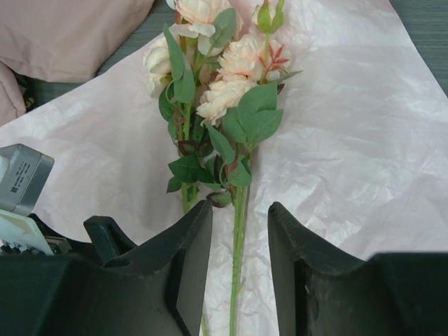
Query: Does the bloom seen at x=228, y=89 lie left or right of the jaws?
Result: left
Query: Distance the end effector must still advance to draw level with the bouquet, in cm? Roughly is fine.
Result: 19
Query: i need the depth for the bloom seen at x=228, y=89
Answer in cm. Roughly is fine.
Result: 29
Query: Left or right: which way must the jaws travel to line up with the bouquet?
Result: left
